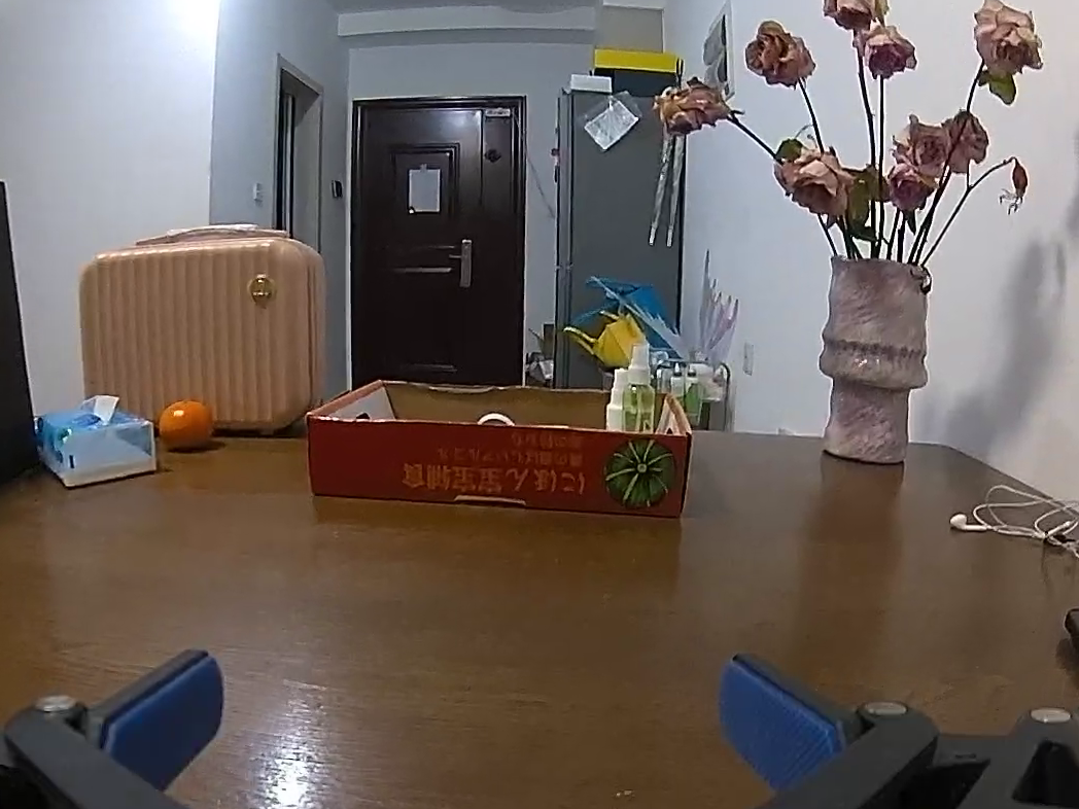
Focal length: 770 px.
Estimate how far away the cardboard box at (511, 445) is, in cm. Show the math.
Real size ~ 32.0 cm
Edge pixels: (308, 433), (689, 457)
Apparent size = sqrt((689 - 308)**2 + (457 - 433)**2) = 382 px
Distance = focal length * real size / apparent size = 770 * 32.0 / 382 = 64.5 cm
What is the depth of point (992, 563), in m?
0.503
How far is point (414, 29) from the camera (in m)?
4.327
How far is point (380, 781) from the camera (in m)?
0.291
